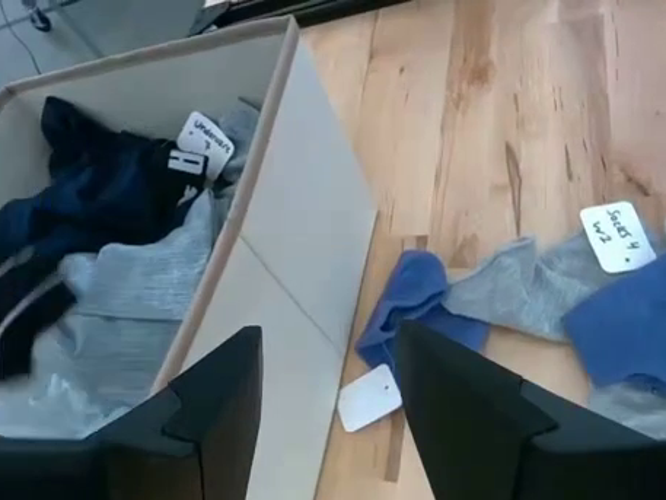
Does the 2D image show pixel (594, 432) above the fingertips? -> no
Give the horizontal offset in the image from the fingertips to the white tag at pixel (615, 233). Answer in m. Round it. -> 0.21 m to the right
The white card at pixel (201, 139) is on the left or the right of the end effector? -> left
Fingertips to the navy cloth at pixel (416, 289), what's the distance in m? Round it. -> 0.26 m
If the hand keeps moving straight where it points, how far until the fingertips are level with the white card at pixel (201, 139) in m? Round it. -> 0.26 m
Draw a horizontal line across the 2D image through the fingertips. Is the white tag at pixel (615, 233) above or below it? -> above
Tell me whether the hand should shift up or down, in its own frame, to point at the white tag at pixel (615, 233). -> down
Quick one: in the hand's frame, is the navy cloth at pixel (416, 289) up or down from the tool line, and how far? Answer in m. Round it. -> 0.08 m down
